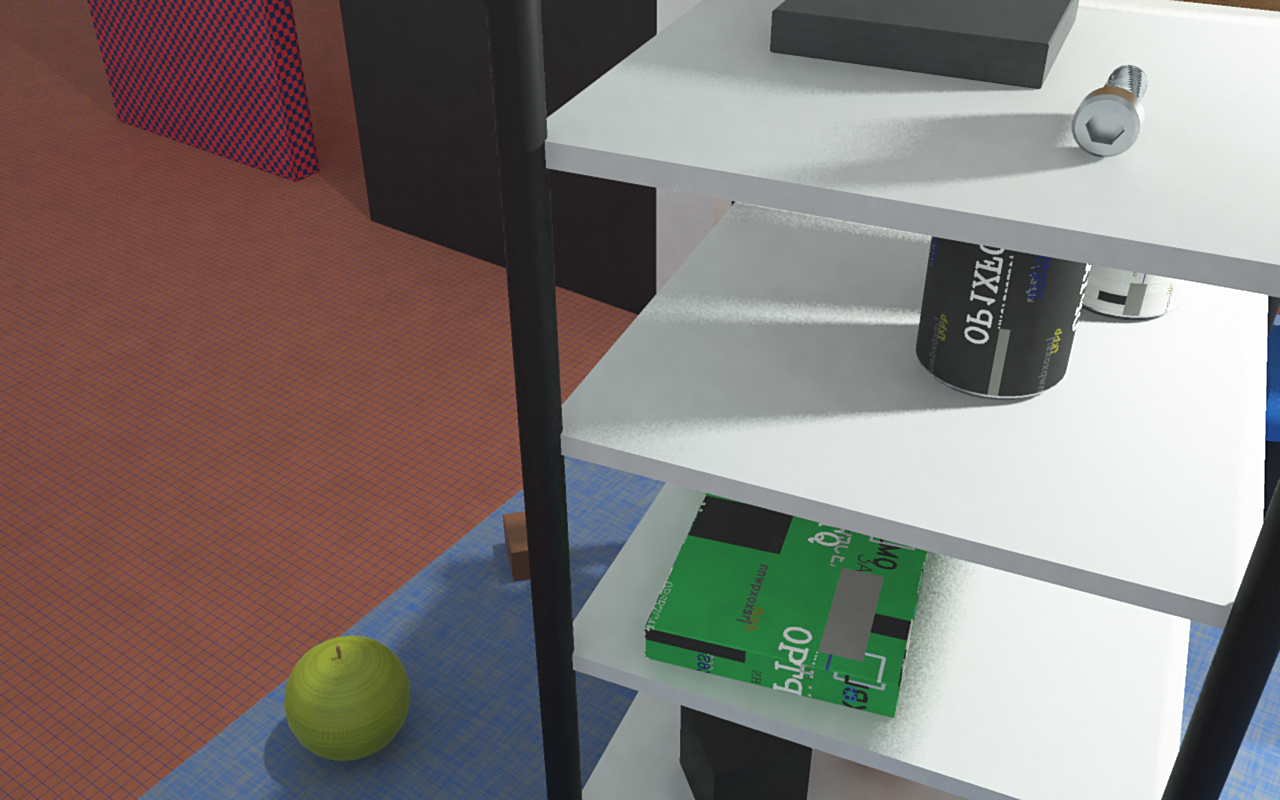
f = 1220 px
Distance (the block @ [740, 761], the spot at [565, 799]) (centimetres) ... 10.5
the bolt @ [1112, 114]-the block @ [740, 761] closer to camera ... bolt
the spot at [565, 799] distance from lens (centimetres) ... 70.8
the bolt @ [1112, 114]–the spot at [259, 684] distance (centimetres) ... 148.9
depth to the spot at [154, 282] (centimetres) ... 262.0
